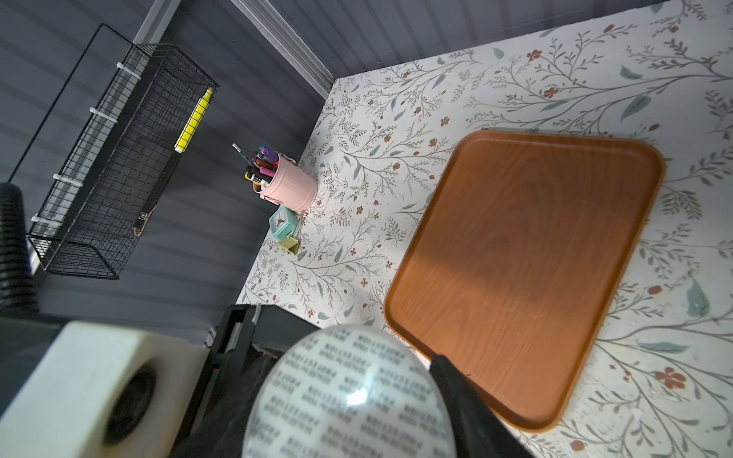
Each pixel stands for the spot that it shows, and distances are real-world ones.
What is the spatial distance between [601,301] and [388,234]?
0.271 m

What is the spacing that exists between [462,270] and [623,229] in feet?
0.526

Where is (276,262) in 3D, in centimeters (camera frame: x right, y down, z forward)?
(-19.0, 8.5, 62.5)

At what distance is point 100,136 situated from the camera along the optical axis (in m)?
0.465

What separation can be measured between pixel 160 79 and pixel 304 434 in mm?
663

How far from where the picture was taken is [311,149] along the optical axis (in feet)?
2.268

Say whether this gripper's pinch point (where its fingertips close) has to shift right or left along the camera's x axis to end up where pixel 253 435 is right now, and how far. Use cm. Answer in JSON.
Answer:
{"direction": "left", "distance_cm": 2.6}

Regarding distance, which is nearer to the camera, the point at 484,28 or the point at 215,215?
the point at 484,28

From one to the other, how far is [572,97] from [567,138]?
6.3cm

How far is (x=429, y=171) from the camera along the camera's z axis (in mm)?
431

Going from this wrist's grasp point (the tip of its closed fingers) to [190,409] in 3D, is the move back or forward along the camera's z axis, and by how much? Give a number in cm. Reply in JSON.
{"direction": "forward", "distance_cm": 2.2}

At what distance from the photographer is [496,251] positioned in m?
0.322

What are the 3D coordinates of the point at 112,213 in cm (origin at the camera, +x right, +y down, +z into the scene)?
(-47.3, -2.1, 50.0)

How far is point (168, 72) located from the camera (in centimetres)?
51.2

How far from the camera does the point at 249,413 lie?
73 mm

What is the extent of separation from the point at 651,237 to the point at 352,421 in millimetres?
339

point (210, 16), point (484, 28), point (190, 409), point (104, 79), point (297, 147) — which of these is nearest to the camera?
point (190, 409)

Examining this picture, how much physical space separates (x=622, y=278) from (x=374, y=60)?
592 millimetres

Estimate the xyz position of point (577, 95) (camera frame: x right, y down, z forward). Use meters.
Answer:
(0.282, -0.152, 0.324)

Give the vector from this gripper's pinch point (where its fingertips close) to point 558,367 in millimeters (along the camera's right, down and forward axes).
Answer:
(202, 81, 159)

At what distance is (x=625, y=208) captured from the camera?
0.260m

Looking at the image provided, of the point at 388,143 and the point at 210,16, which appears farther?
the point at 210,16

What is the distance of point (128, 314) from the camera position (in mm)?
573

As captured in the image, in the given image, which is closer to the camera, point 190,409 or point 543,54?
point 190,409

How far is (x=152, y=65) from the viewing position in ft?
1.619

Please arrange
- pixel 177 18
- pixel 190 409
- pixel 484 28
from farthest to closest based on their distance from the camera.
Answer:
pixel 177 18 > pixel 484 28 > pixel 190 409

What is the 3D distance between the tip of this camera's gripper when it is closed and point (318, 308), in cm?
41.3
